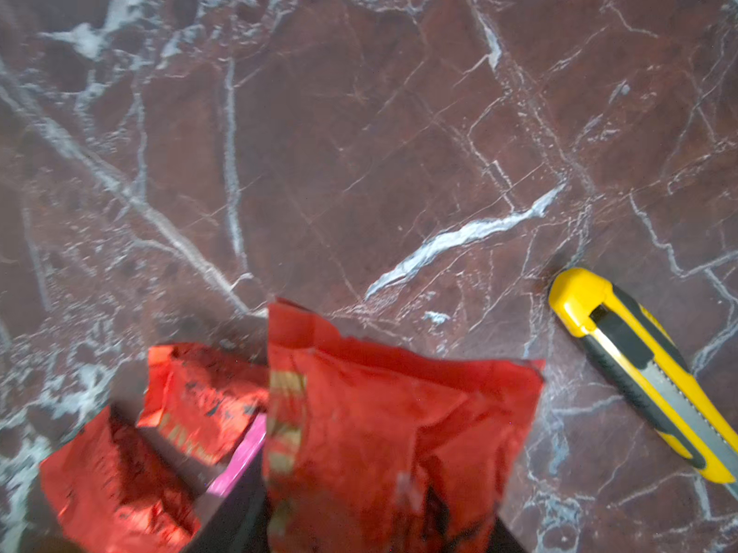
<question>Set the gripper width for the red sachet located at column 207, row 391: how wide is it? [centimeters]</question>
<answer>6.2 centimetres</answer>
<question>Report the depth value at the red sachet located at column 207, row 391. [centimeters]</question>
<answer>17.0 centimetres</answer>
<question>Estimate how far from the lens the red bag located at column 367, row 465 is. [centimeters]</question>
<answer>6.2 centimetres</answer>
